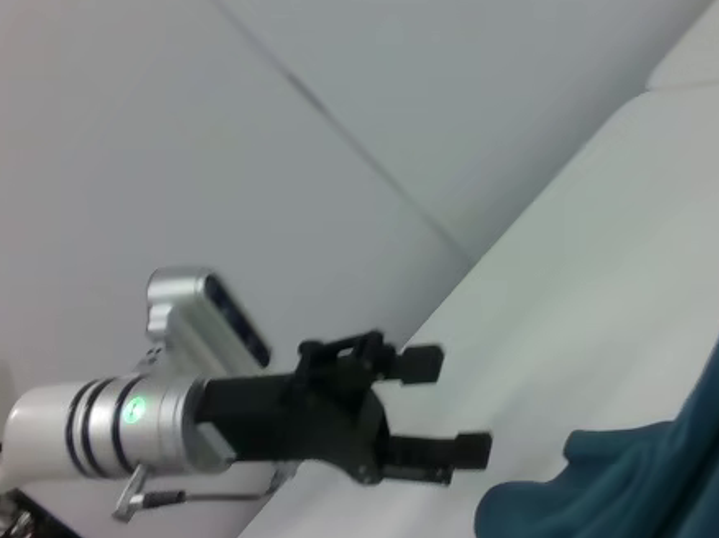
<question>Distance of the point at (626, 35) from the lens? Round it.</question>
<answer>Approximately 36 inches</answer>
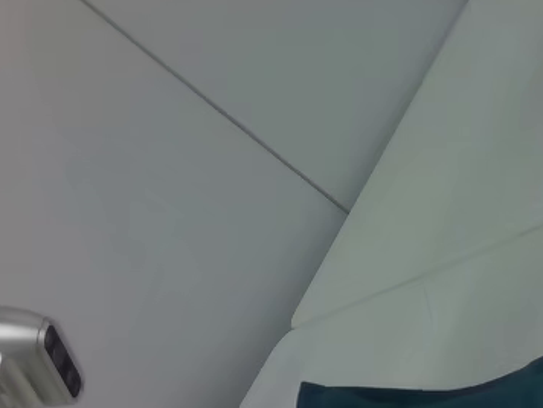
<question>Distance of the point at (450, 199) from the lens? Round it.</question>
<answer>Approximately 34 inches</answer>
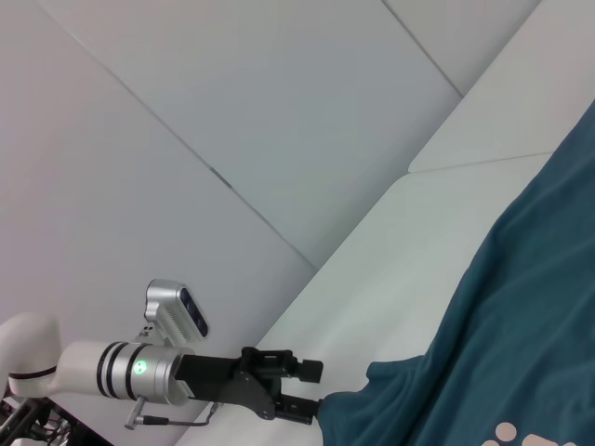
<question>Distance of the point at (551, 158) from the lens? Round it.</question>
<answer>Approximately 23 inches</answer>
